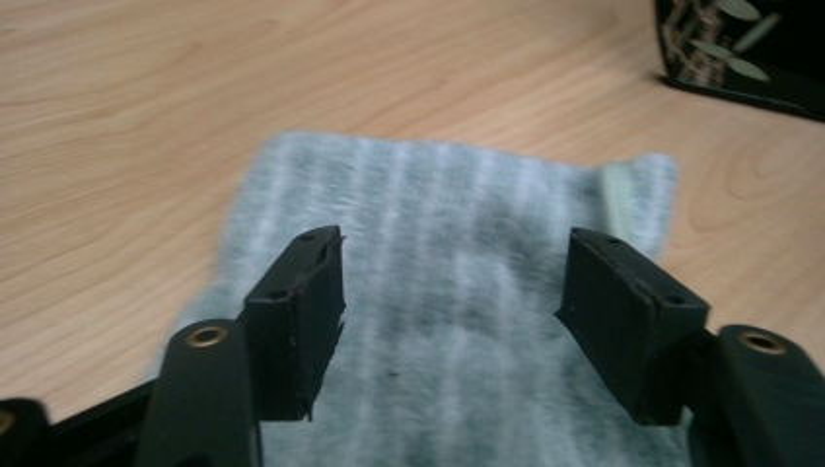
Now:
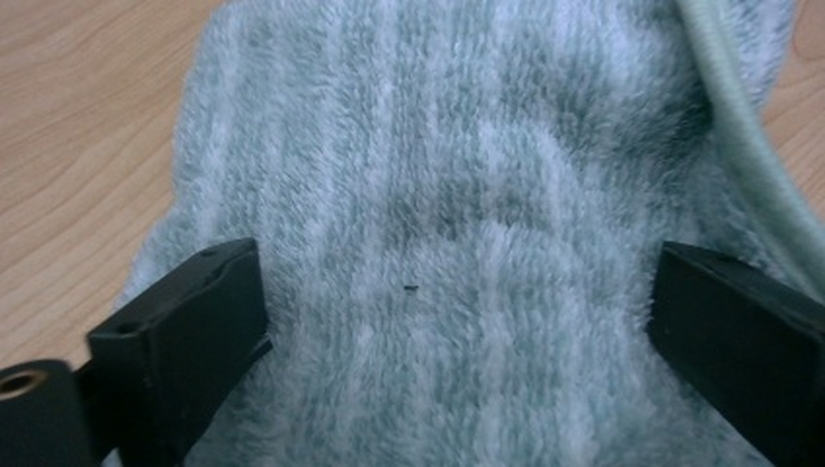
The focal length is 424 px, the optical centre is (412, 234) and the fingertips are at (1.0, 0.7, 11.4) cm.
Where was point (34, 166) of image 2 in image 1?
[85, 221]
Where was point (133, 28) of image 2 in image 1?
[187, 117]
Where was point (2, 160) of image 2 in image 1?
[58, 212]
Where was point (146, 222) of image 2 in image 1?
[175, 285]
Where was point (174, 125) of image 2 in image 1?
[221, 213]
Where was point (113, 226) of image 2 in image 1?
[147, 283]
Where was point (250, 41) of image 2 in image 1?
[295, 164]
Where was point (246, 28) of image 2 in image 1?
[293, 153]
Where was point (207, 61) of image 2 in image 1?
[259, 171]
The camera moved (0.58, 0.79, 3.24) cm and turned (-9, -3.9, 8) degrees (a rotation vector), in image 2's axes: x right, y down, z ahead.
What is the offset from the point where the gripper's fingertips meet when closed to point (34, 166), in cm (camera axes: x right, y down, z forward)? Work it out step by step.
In image 1: (85, 221)
Lens distortion: small
With the camera's turn undone = (85, 221) rotated by (9, 3.9, -8) degrees = (123, 198)
Parallax in x = 123 - 34 = 89 px
Pixels from centre = 123 - 412 = -289 px
Depth = (focal length * move right - pixels from centre * move ahead) / parallax = (424 * 0.58 - (-289) * 3.24) / 89 = (245.92 - (-936.36)) / 89 = 1182.28 / 89 = 13.3 cm
Right of the camera ≈ -12.0 cm
Down from the camera ≈ -2.2 cm
From the fingertips = (right, down, depth) - fingertips = (-12.0, -2.2, 13.3) - (1.0, 0.7, 11.4) = (-13.0, -2.9, 1.9) cm
Is that point where the fingertips would close? no
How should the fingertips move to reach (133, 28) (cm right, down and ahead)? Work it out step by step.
In image 1: (187, 117)
Lens distortion: small
With the camera's turn undone = (187, 117) rotated by (9, 3.9, -8) degrees = (194, 79)
Parallax in x = 194 - 133 = 61 px
Pixels from centre = 194 - 412 = -218 px
Depth = (focal length * move right - pixels from centre * move ahead) / parallax = (424 * 0.58 - (-218) * 3.24) / 61 = (245.92 - (-706.32)) / 61 = 952.24 / 61 = 15.6 cm
Right of the camera ≈ -10.4 cm
Down from the camera ≈ -7.7 cm
From the fingertips = (right, down, depth) - fingertips = (-10.4, -7.7, 15.6) - (1.0, 0.7, 11.4) = (-11.4, -8.4, 4.2) cm
Is that point where the fingertips would close? no
